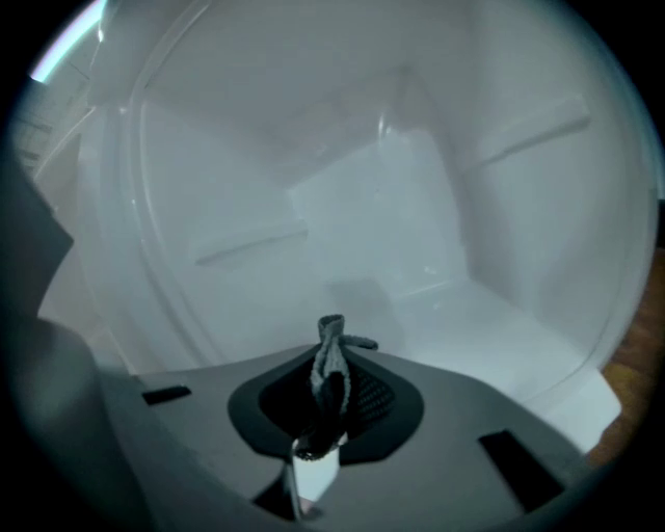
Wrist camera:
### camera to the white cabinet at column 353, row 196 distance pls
6.8 in

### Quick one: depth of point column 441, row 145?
4.9 in

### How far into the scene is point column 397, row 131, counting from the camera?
5.4 in

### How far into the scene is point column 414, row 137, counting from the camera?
5.3 in

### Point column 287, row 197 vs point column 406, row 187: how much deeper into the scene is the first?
1.4 in

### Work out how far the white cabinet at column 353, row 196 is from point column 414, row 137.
3.9 in

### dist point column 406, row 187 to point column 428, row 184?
1.0 in

